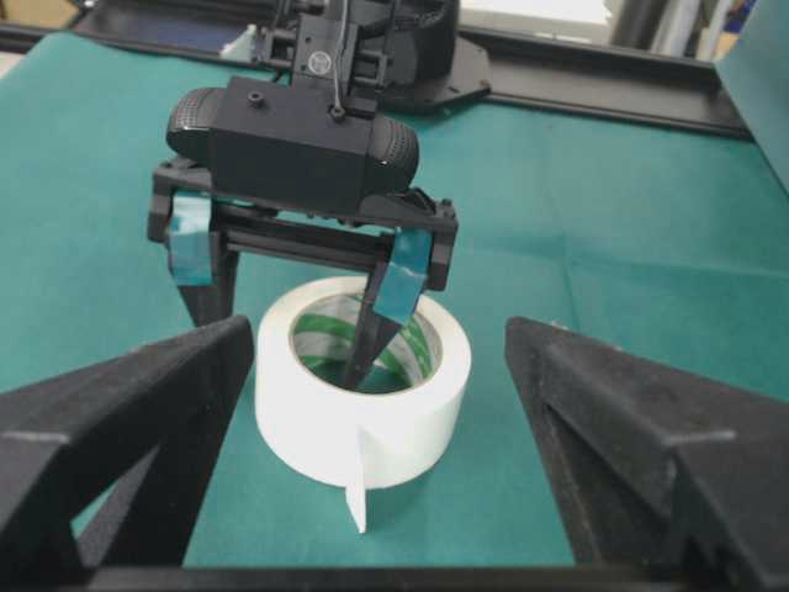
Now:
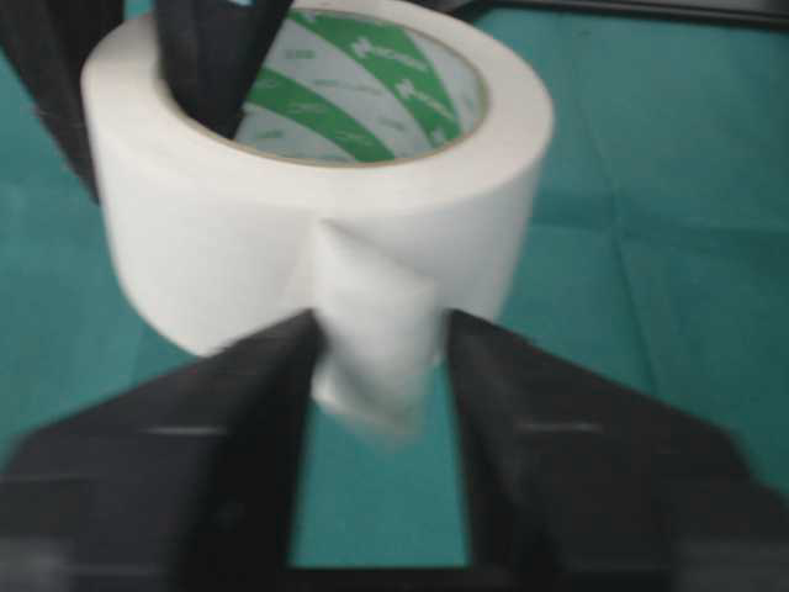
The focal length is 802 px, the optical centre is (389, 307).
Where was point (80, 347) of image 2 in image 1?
[147, 302]
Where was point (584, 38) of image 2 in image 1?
[550, 130]
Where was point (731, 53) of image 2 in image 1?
[668, 150]
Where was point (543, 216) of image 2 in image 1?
[508, 246]
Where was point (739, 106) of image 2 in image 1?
[670, 186]
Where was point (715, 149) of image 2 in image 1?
[649, 213]
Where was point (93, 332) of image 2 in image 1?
[156, 293]
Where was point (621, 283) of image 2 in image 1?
[567, 295]
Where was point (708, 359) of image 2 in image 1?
[630, 349]
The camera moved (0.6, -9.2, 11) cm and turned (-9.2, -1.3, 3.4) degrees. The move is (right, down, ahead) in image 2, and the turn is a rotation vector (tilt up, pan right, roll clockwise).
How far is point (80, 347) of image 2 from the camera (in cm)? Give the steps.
Match in image 1: (147, 302)
Lens distortion: small
Without the rotation = (147, 302) rotated by (9.2, 1.3, -3.4) degrees = (160, 187)
Shift in y = 187 − 347 = -160 px
Pixels from centre = 187 − 307 = -120 px
Depth = (focal length × move down − pixels from centre × move ahead) / shift = (802 × (-9.2) − (-120) × 11) / (-160) = (-7378.4 − (-1320)) / (-160) = -6058.4 / (-160) = 37.9 cm
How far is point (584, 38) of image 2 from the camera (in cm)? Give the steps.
Match in image 1: (550, 130)
Lens distortion: small
Without the rotation = (550, 130) rotated by (9.2, 1.3, -3.4) degrees = (563, -23)
Shift in y = -23 − 38 = -61 px
Pixels from centre = -23 − 307 = -330 px
Depth = (focal length × move down − pixels from centre × move ahead) / shift = (802 × (-9.2) − (-330) × 11) / (-61) = (-7378.4 − (-3630)) / (-61) = -3748.4 / (-61) = 61.4 cm
